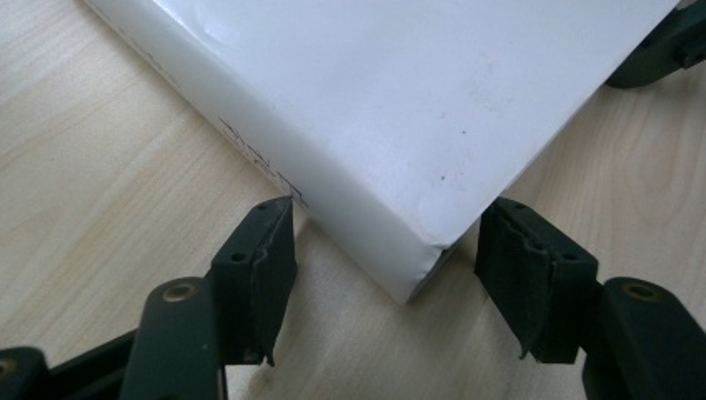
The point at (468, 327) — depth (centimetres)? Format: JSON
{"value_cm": 10.1}
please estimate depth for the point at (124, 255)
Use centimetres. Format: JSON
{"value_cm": 10.9}
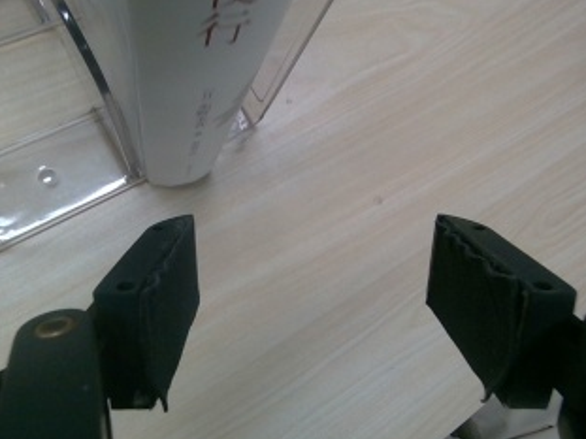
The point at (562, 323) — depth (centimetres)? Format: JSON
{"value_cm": 7.0}
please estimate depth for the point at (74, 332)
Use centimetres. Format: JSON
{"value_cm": 6.3}
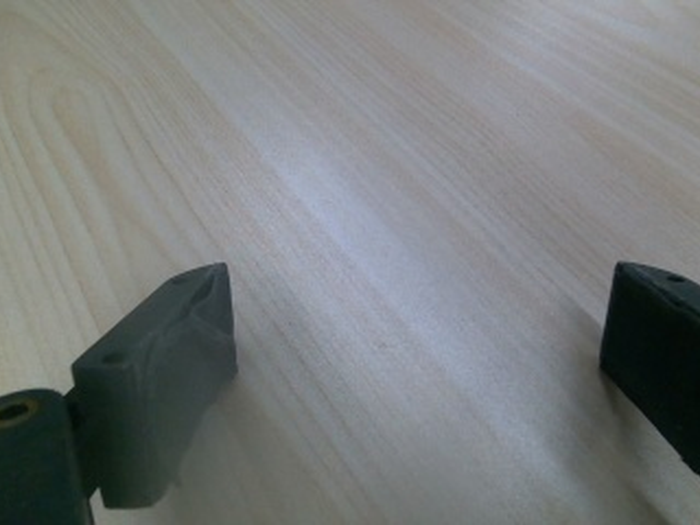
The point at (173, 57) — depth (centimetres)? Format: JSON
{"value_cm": 15.6}
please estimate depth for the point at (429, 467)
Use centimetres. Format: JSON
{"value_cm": 9.3}
